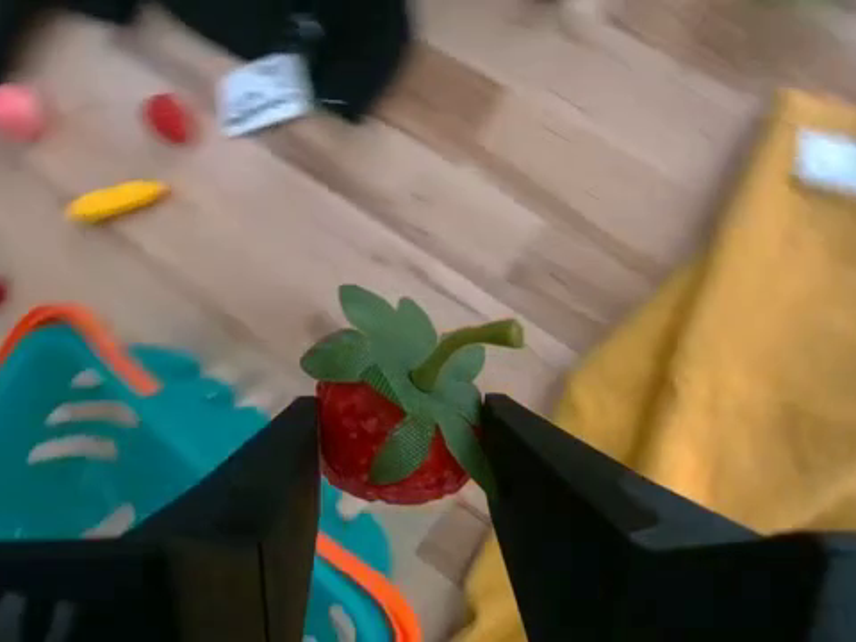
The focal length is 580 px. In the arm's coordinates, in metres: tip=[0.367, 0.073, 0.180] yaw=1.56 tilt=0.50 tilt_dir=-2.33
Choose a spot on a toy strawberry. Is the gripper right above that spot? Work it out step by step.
Toy strawberry: at (396, 428)
Spot straight below the gripper: (408, 420)
Error right in the image ≈ 0.002 m
Error up in the image ≈ 0.001 m
Image right, in the arm's axes = (cos(yaw), sin(yaw)) = (cos(1.56), sin(1.56)) = (0.011, 1.000)
Image up, in the arm's axes = (-sin(yaw), cos(yaw)) = (-1.000, 0.011)
Move = error right · image right + error up · image up = 0.002 · (0.011, 1.000) + 0.001 · (-1.000, 0.011) = (-0.001, 0.002) m
New position = tip + move = (0.367, 0.073) + (-0.001, 0.002) = (0.366, 0.075) m
Distance to move = √((-0.001)² + 0.002²) = 0.002 m
Lined up (within 0.02 m)? 0.002 < 0.02, so yes
